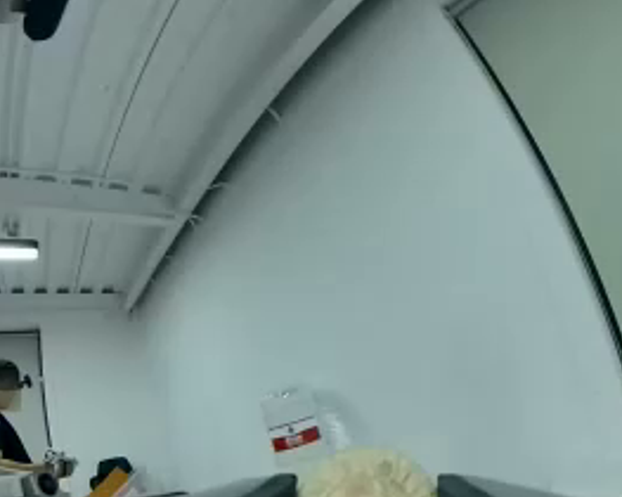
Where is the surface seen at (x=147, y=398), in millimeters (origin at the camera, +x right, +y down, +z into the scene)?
(-1693, 1471, 3351)

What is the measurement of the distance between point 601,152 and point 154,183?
8.135 feet

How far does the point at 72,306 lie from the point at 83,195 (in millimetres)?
1861

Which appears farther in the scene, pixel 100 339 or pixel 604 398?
pixel 100 339

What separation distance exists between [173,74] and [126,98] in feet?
0.934

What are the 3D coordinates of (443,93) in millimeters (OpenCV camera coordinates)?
(441, -547, 1140)

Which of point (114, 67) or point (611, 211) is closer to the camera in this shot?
point (611, 211)

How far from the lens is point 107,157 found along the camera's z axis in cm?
208.4

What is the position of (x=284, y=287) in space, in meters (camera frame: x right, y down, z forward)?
(-0.127, 0.186, 1.717)

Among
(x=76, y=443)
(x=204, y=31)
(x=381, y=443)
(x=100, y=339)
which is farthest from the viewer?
(x=100, y=339)

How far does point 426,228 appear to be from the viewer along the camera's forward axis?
1134 mm

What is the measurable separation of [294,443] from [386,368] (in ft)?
1.493

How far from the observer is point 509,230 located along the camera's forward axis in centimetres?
91.1

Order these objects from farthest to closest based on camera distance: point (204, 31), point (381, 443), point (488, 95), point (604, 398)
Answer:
point (204, 31)
point (381, 443)
point (488, 95)
point (604, 398)

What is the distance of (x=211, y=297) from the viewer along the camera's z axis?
7.646 ft

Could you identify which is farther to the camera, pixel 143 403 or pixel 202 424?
pixel 143 403

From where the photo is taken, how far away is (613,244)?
79.1cm

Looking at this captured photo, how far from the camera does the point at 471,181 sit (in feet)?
3.368

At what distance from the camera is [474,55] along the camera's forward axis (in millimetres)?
1124

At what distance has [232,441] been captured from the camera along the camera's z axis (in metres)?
2.025

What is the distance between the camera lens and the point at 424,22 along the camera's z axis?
123.5 cm

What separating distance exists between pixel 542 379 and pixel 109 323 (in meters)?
3.980

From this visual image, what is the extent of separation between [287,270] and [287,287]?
0.079 m
